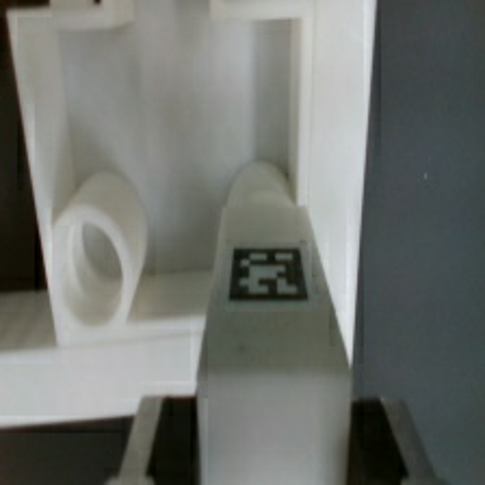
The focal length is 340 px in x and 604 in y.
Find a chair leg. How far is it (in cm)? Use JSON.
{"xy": [267, 282], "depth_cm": 8.4}
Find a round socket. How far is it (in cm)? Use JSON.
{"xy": [92, 256], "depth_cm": 16.2}
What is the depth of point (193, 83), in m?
0.150
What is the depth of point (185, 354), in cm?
14.7
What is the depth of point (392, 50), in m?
0.150
